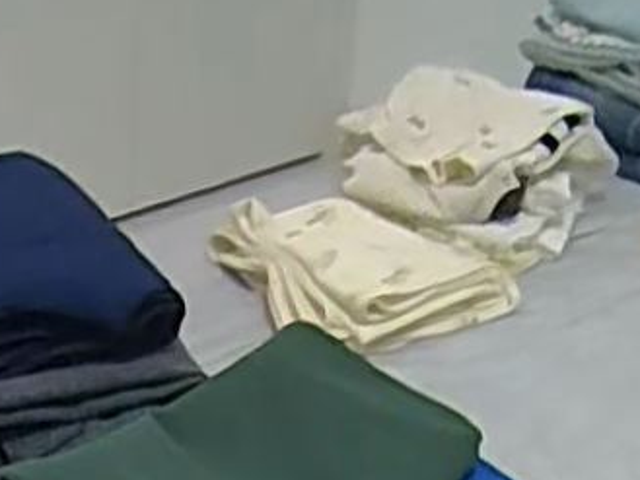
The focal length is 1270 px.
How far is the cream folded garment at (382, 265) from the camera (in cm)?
110.5
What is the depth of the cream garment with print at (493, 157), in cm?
120.9
